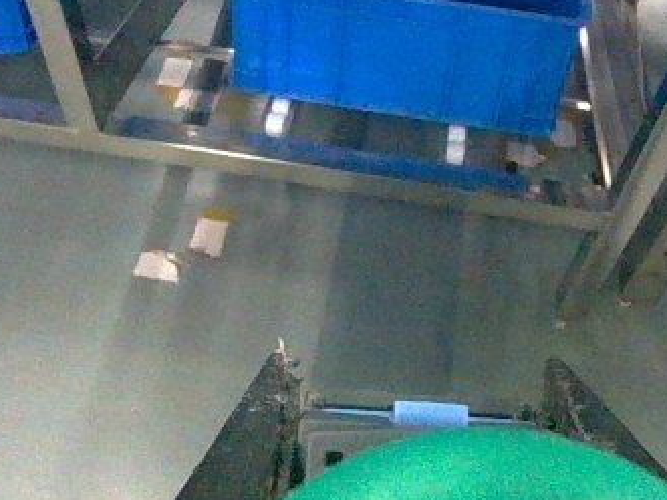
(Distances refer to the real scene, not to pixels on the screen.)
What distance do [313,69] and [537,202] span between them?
31.9cm

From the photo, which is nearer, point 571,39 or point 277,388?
point 277,388

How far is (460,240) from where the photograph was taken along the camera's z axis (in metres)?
1.24

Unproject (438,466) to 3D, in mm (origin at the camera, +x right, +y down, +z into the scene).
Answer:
(9, 18, 67)

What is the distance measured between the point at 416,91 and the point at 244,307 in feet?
1.31

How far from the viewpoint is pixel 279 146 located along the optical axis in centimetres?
97.9

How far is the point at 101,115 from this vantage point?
0.98 metres

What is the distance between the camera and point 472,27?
0.92m

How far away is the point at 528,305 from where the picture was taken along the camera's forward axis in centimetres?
117.7

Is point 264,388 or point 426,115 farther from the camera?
point 426,115

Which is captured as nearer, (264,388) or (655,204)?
(264,388)

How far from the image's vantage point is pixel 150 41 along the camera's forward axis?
1.15 metres

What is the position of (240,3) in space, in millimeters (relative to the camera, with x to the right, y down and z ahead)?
(-110, -296, 944)

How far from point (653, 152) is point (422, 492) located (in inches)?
33.90

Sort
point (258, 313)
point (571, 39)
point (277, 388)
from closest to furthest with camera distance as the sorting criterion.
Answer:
point (277, 388) < point (571, 39) < point (258, 313)

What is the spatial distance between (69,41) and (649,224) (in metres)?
0.75

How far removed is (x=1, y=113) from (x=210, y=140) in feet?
0.87

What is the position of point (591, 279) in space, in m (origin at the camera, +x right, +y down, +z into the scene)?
(0.336, 0.037, 1.046)

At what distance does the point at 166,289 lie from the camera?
1.17 meters

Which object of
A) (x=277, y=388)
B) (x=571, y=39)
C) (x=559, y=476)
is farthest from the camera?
(x=571, y=39)

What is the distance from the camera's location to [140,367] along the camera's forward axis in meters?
1.10

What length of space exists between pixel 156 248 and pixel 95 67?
0.32 metres

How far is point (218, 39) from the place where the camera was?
1449mm
